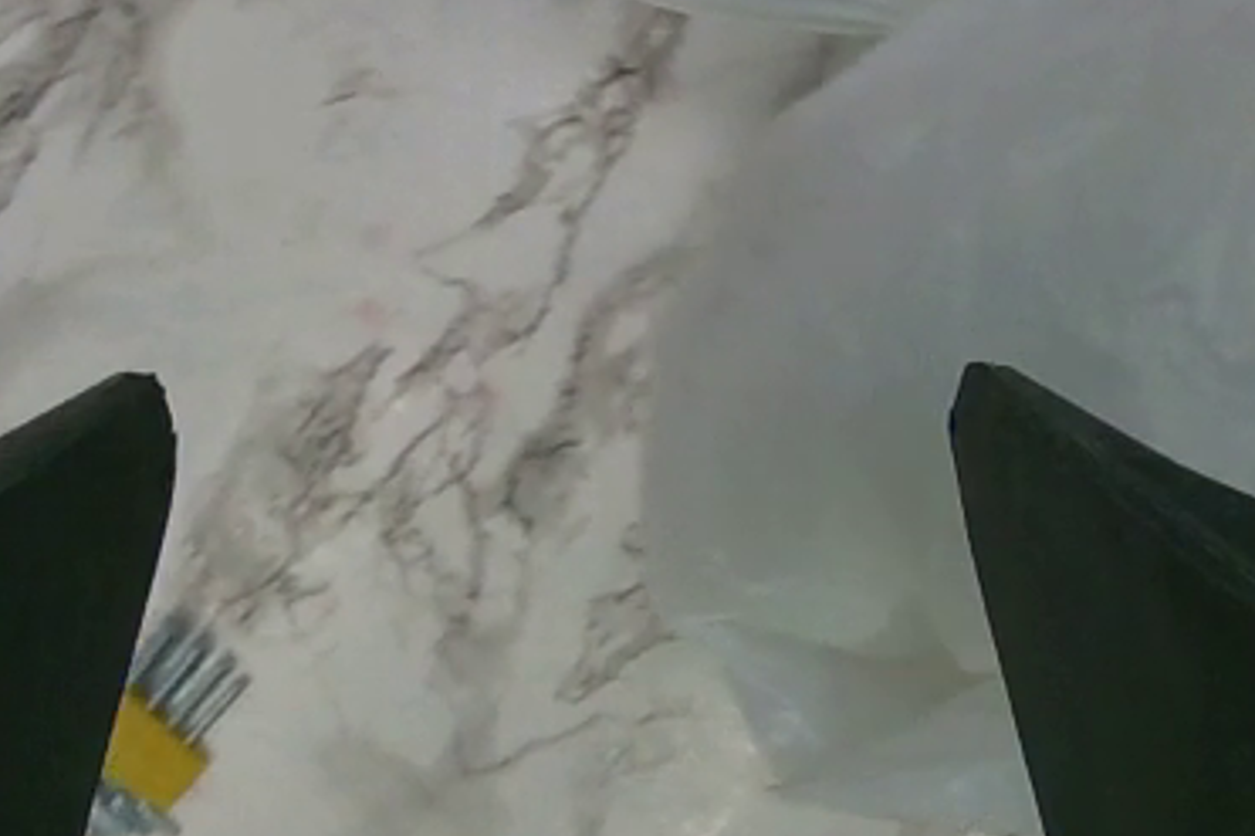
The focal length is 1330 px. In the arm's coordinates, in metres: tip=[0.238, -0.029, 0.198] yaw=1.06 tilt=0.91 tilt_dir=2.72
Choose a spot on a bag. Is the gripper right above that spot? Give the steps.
Bag: at (1226, 154)
Going straight down, the gripper lands at: (674, 334)
Error right in the picture: about 0.088 m
Error up in the picture: about 0.030 m
Picture right, in the arm's axes = (cos(yaw), sin(yaw)) = (cos(1.06), sin(1.06)) = (0.489, 0.872)
Picture up, in the arm's axes = (-sin(yaw), cos(yaw)) = (-0.872, 0.489)
Move = error right * picture right + error up * picture up = 0.088 * (0.489, 0.872) + 0.030 * (-0.872, 0.489) = (0.017, 0.091) m
Goal = tip + move = (0.238, -0.029) + (0.017, 0.091) = (0.255, 0.062) m
Distance to move = sqrt(0.017^2 + 0.091^2) = 0.093 m
Lined up (within 0.02 m)? 0.093 >= 0.02, so no
